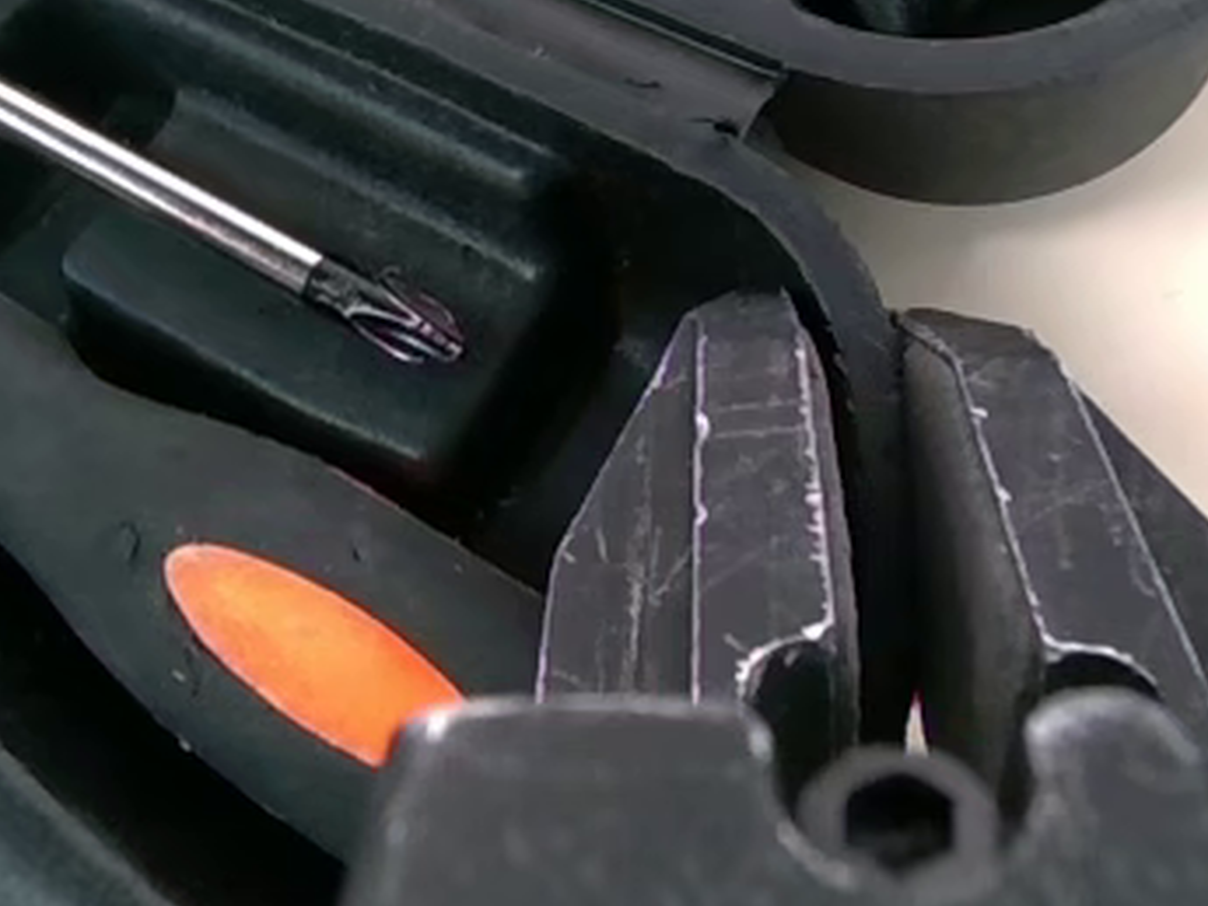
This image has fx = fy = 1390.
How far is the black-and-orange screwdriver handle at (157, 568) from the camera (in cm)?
9.9
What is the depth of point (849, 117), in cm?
10.4
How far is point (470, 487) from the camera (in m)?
0.109
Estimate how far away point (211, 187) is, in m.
0.114
